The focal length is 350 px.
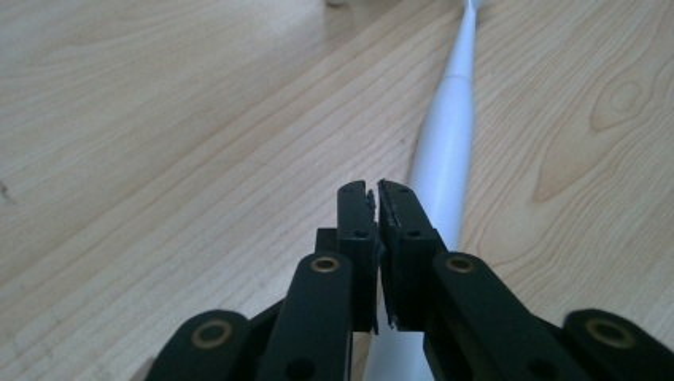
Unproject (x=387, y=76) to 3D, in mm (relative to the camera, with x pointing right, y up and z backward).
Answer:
(28, 61, -187)

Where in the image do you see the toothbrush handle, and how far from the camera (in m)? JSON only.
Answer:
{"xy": [444, 150], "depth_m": 0.154}

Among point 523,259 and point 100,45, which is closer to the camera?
point 523,259

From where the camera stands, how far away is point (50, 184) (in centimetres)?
16.0

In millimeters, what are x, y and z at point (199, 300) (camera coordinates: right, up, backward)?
(-56, -46, -142)

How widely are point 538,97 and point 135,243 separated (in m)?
0.212

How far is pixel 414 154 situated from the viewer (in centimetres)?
16.9

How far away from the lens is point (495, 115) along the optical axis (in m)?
0.179

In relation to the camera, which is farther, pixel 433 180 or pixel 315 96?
pixel 315 96

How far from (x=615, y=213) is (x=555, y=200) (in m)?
0.028

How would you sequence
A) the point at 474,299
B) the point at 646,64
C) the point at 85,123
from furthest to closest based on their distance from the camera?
the point at 646,64, the point at 85,123, the point at 474,299

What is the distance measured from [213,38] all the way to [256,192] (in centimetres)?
10.0

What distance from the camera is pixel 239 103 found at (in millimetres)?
178

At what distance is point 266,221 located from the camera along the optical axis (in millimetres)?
155

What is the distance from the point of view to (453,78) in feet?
0.568

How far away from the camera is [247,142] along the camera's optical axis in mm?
170

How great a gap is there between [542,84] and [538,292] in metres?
0.113

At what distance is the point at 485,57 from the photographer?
0.193 metres
